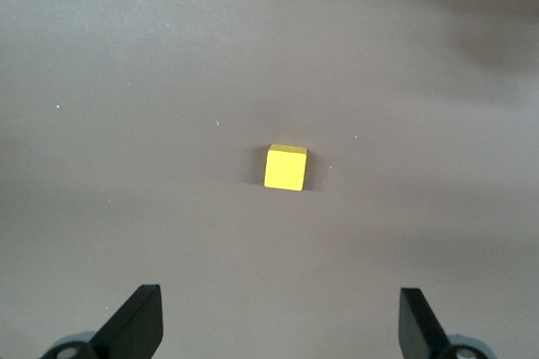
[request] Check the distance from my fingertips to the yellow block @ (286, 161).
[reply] About 351 mm.
